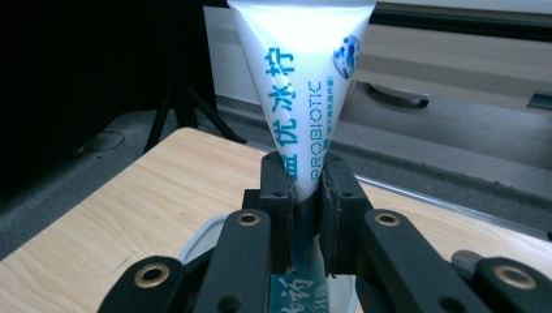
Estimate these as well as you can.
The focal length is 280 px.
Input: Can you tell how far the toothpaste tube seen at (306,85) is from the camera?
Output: The depth is 7.6 cm.
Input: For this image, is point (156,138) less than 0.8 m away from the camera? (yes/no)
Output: No
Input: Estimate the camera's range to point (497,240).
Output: The camera is 38.0 cm from point (497,240).
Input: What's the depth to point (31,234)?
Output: Around 111.3 cm.
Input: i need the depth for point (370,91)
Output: The depth is 189.6 cm.
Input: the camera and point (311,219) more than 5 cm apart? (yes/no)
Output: Yes
